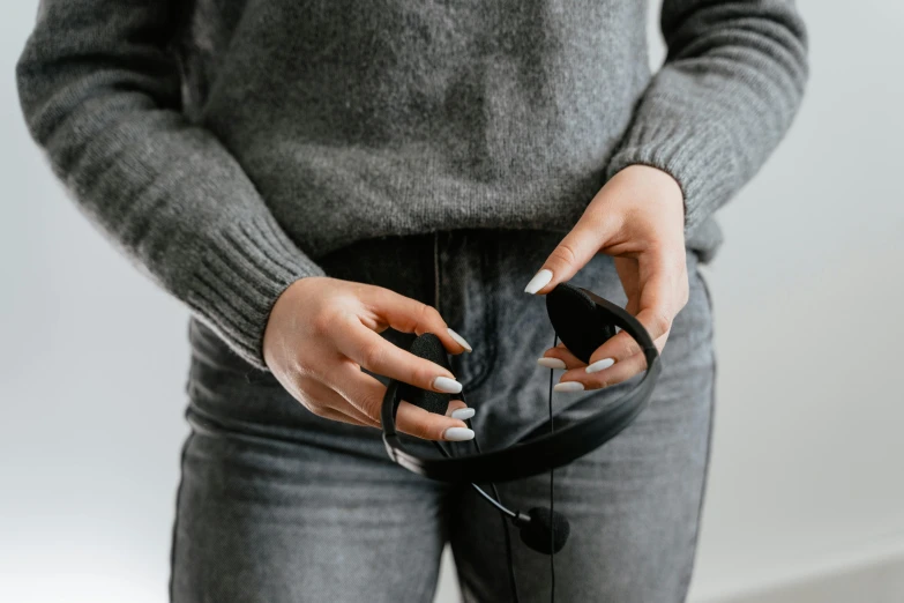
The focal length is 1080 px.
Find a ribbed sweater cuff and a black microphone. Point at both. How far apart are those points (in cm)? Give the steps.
Ribbed sweater cuff: pixel (246, 282), depth ≈ 73.7 cm
Black microphone: pixel (530, 521), depth ≈ 72.9 cm
Offset in the image plane ≈ 25.1 cm
Depth offset = 73.7 - 72.9 = 0.8 cm
Distance = √(offset in the image plane² + depth offset²) = √(25.1² + 0.8²) = 25.1 cm
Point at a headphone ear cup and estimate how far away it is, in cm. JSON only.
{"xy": [434, 356], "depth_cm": 67.8}
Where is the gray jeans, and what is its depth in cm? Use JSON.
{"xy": [397, 518], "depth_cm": 81.4}
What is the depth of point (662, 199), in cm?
71.6
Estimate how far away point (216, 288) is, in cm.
74.9
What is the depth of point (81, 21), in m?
0.810
